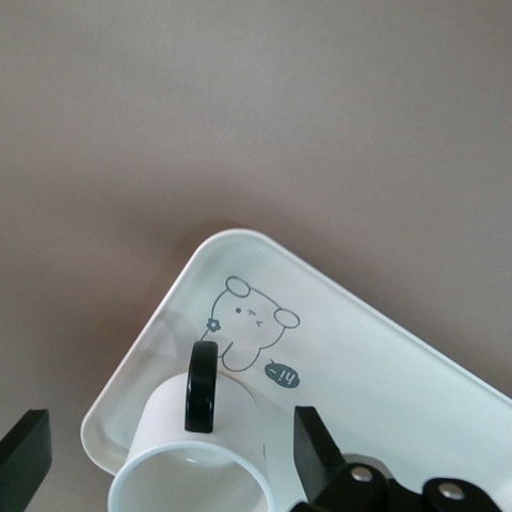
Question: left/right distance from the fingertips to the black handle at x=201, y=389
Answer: right: 1.0 cm

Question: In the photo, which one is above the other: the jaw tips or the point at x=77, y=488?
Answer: the jaw tips

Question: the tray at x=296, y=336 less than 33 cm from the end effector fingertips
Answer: yes

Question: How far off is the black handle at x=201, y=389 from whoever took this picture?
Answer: 23.1 cm

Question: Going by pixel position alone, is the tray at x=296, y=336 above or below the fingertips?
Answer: above

